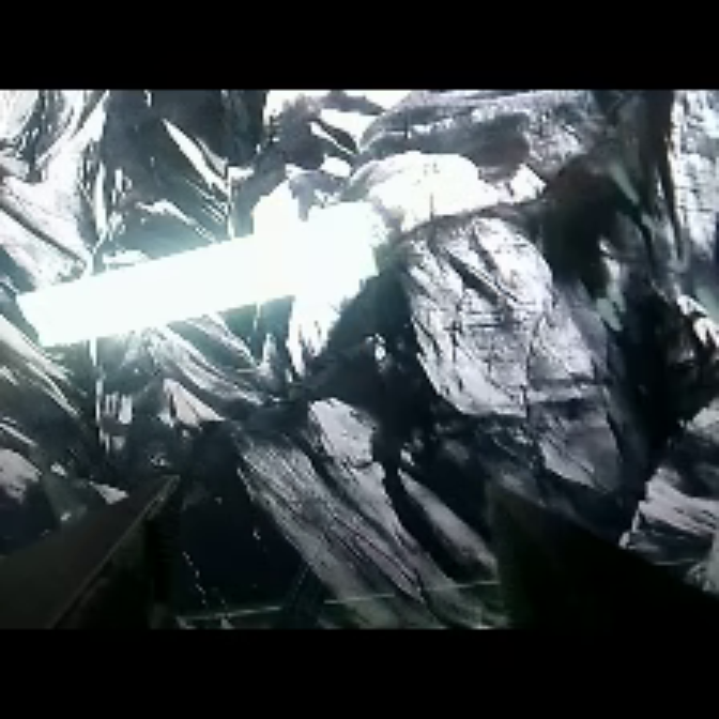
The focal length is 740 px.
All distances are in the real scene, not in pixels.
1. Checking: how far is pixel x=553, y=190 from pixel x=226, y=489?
7.5 in.
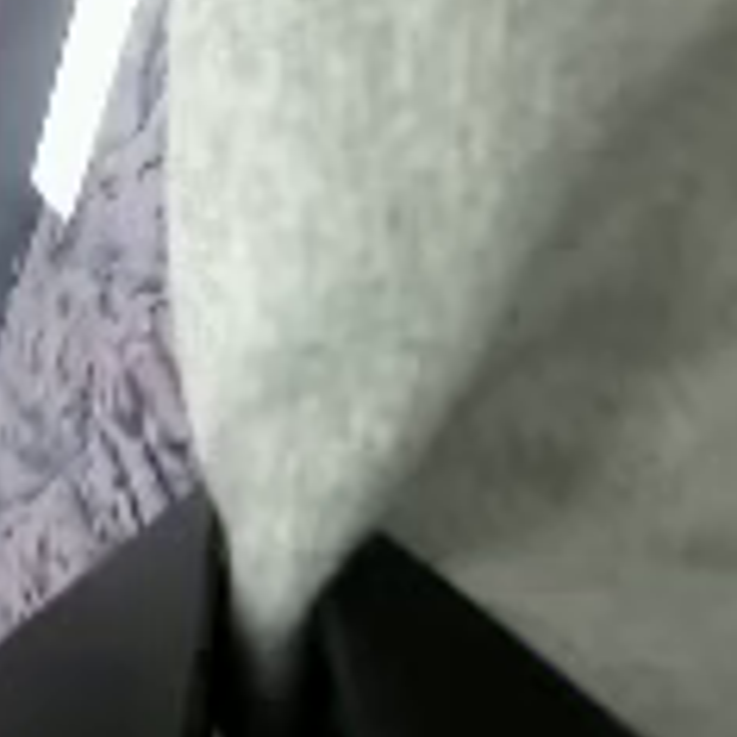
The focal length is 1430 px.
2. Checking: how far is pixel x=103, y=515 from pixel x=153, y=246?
6.2 in.
